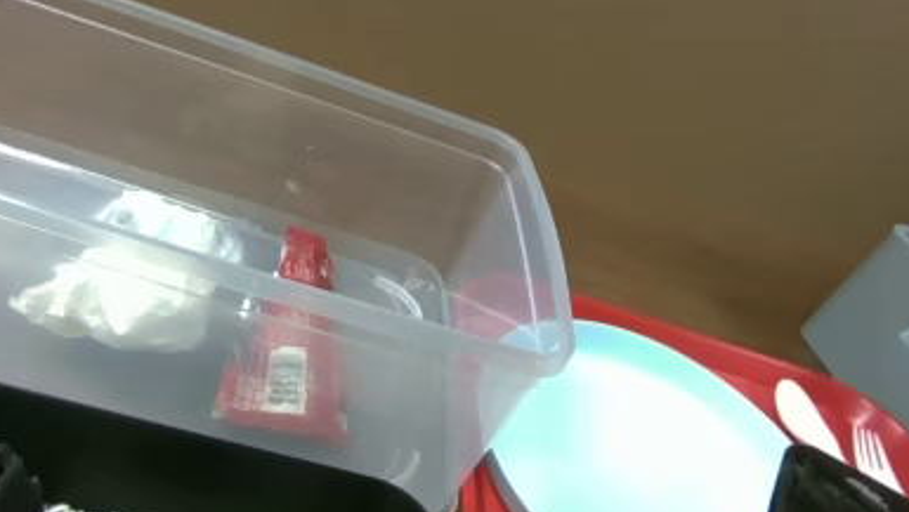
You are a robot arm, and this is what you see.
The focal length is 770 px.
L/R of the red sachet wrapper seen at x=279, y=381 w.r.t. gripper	Left
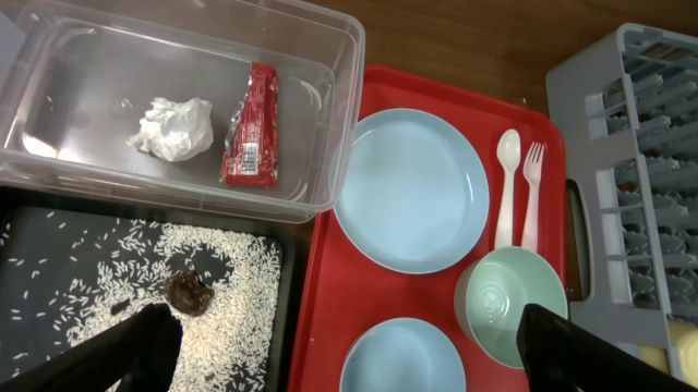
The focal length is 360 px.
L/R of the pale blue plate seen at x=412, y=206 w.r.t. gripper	Right
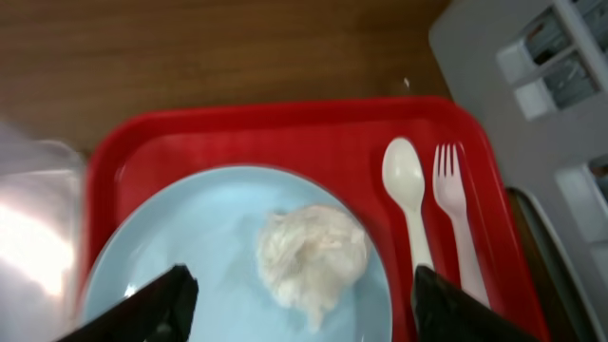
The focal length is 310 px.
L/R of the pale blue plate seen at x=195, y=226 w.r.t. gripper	Left
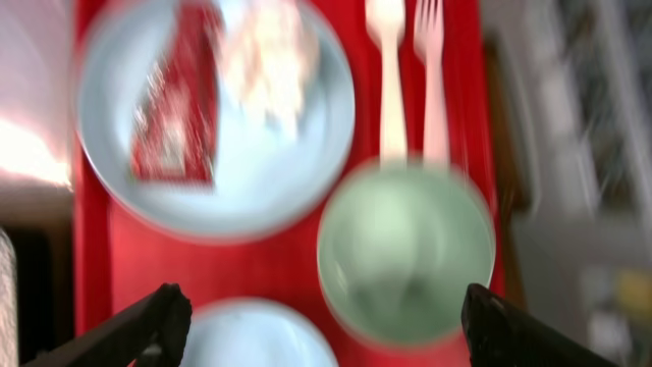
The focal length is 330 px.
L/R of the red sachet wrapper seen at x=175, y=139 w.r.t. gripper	Left
